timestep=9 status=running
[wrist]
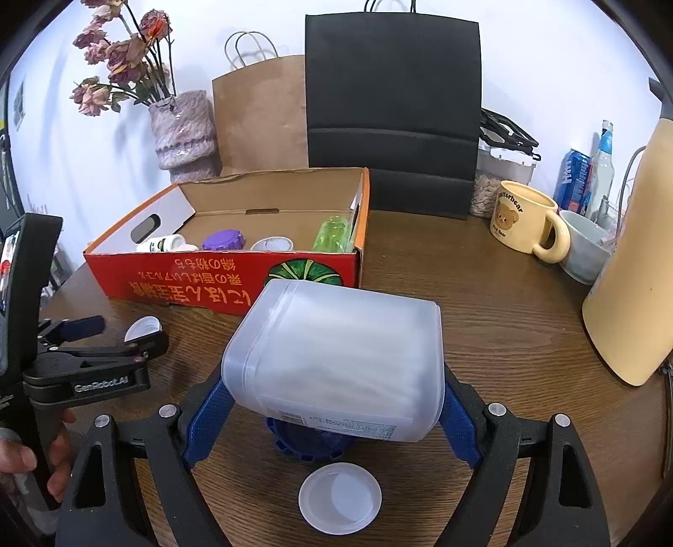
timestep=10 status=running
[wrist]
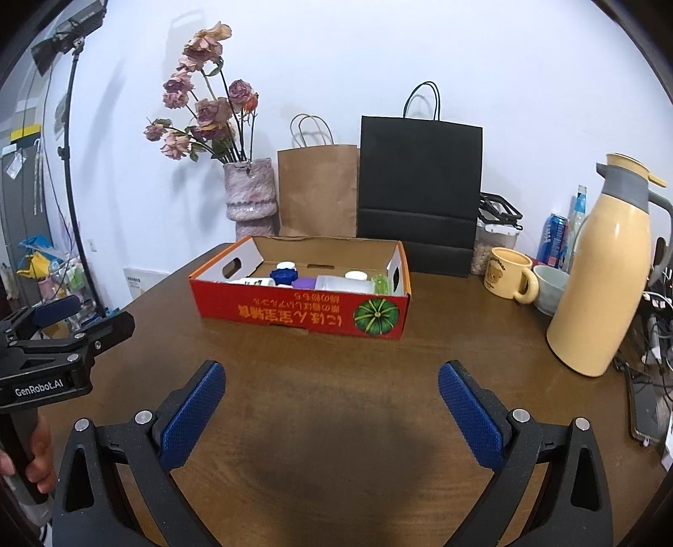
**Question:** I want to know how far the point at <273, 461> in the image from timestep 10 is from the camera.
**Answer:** around 0.187 m

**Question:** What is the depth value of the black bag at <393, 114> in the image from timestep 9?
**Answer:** around 0.292 m

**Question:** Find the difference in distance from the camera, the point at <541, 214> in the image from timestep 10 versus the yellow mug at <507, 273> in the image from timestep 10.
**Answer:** around 0.086 m

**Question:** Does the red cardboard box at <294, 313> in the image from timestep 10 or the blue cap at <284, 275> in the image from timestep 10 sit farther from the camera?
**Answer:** the blue cap

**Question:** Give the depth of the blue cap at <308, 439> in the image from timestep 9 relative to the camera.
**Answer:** around 0.118 m

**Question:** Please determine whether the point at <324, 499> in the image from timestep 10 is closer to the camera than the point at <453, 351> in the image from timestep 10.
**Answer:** yes

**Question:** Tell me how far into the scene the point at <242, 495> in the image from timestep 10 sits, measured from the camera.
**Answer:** around 0.153 m

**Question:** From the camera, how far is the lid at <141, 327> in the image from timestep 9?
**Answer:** around 0.186 m

